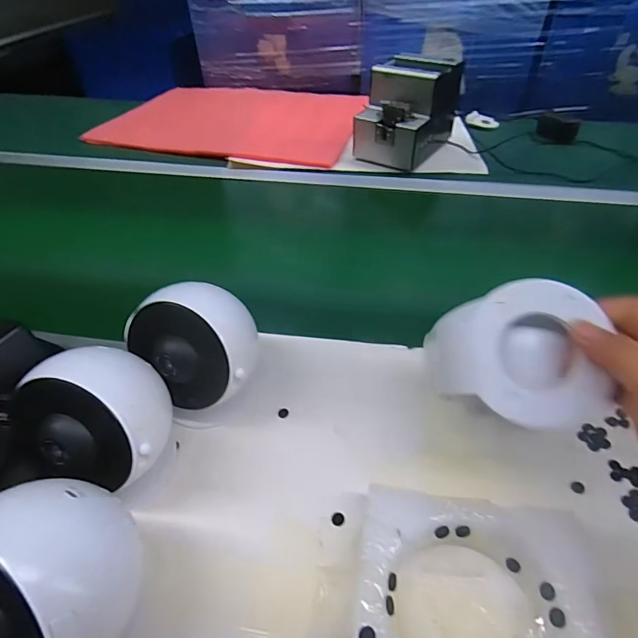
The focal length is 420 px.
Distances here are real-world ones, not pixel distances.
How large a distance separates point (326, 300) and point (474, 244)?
1.604 ft

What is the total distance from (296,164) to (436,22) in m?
0.516

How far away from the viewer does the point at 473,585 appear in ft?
0.969

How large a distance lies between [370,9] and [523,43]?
359 mm

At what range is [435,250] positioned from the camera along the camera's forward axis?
1.205 m

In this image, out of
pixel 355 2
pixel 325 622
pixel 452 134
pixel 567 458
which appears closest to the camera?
pixel 325 622

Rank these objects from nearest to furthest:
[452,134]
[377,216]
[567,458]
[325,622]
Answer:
1. [325,622]
2. [567,458]
3. [452,134]
4. [377,216]

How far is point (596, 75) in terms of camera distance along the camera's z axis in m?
0.989

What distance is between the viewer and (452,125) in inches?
33.54

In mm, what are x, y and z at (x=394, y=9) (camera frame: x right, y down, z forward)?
(172, -704, 950)

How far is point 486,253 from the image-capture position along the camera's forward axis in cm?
121.5

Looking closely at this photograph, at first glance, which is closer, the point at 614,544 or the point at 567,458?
the point at 614,544

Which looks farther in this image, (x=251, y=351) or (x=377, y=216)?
(x=377, y=216)

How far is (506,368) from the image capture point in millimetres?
249

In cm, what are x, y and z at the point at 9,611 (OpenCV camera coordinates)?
(-14.9, 14.1, 20.1)

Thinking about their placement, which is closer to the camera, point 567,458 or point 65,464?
point 65,464

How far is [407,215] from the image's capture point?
3.903ft

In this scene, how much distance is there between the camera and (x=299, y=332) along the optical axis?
4.807 feet

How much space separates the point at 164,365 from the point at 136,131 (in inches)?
33.44

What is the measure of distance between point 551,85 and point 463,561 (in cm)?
113.0

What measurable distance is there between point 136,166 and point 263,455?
708 millimetres

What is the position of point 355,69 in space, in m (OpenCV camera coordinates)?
(0.091, -0.624, 1.048)

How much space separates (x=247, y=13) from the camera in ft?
3.247
